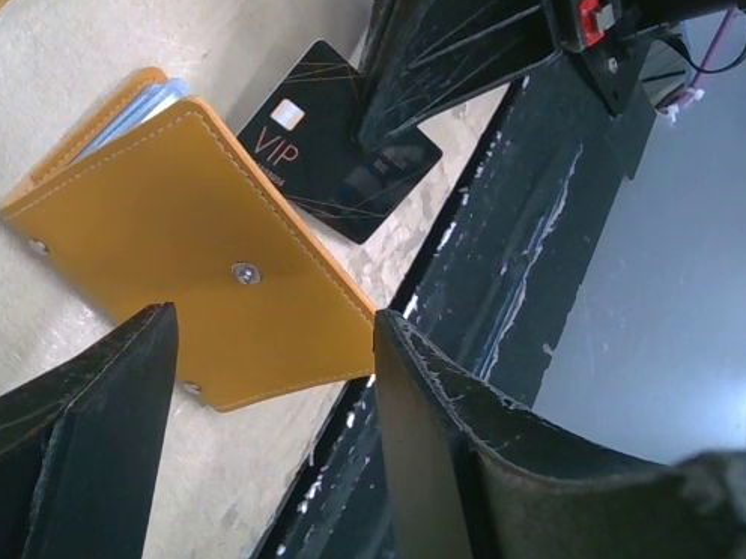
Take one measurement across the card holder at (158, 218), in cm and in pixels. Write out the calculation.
Real span ≈ 11.6 cm
Opposite edges: (75, 131), (327, 383)
Apparent span = √((327 − 75)² + (383 − 131)²) = 356 px
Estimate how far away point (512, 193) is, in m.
0.353
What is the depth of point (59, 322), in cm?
20.7
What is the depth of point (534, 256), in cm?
36.1
